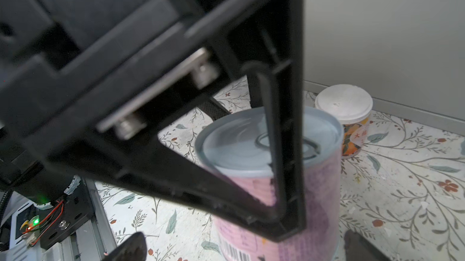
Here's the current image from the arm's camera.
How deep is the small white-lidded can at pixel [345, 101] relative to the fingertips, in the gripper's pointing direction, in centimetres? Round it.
About 17 cm
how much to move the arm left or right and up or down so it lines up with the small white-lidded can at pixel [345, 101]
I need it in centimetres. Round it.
Right by 13 cm; up by 0 cm
